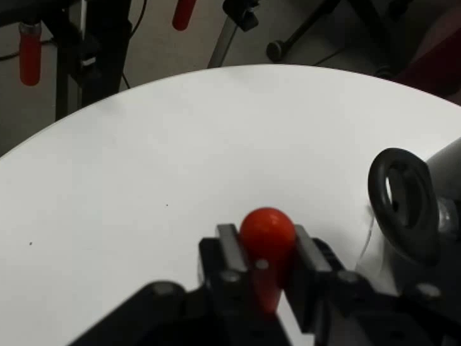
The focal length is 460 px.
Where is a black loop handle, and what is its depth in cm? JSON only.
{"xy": [419, 245], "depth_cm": 28.9}
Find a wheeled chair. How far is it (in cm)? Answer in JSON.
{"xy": [367, 18], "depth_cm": 158.9}
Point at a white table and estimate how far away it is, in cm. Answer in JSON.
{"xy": [53, 261], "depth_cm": 34.5}
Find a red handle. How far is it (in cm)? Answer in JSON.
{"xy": [268, 229], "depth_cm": 15.6}
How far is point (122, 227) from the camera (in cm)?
36.8
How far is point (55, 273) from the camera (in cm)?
34.1
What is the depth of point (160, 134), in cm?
41.1
